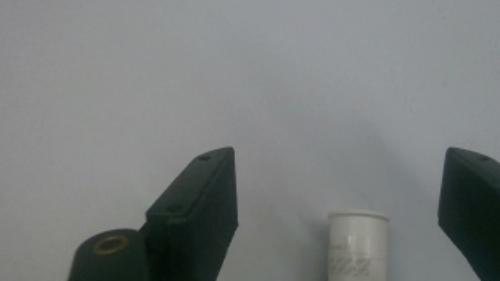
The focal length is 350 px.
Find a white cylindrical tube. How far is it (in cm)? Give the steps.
Pixel: (359, 233)
Edge pixels: (328, 275), (384, 277)
Apparent span = √((384 − 328)² + (277 − 275)²) = 56 px
Physical span ≈ 2.1 cm
Depth = focal length × physical span ÷ apparent span = 350 × 2.1 ÷ 56 = 13.1 cm
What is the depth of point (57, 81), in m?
0.169
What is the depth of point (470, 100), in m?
0.198
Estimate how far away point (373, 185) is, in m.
0.170
